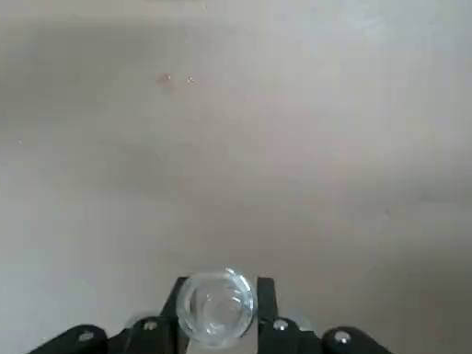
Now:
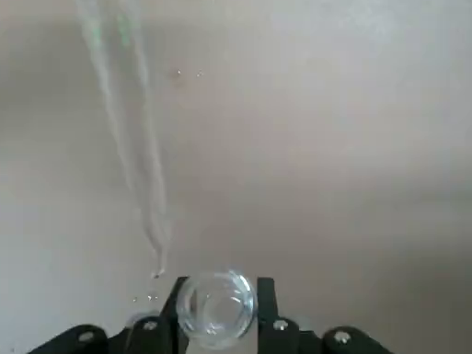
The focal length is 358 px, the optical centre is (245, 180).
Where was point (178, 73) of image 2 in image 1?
[171, 77]
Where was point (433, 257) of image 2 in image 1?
[428, 260]
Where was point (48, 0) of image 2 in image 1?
[38, 5]
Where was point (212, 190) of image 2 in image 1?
[206, 195]
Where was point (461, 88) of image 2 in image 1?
[454, 90]
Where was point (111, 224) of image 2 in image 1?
[104, 231]
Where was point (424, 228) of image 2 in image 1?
[419, 231]
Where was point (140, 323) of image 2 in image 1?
on the gripper
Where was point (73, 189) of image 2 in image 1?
[65, 196]
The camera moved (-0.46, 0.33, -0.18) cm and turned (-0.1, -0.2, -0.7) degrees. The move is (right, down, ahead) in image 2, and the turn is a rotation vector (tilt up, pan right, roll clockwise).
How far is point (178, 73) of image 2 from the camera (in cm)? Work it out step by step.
Same point in image 1: (171, 77)
Lens distortion: small
With the camera's turn undone = (171, 77) rotated by (0.1, 0.2, 0.7) degrees = (174, 76)
Shift in x = 174 − 178 = -4 px, too small to triangulate
Depth by eye ≈ 32.7 cm
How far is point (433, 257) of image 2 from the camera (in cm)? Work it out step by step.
Same point in image 1: (428, 260)
Lens distortion: small
With the camera's turn undone = (428, 260) rotated by (0.1, 0.2, 0.7) degrees = (429, 262)
Shift in y = 262 − 257 = 5 px, too small to triangulate
Depth by eye ≈ 29.6 cm
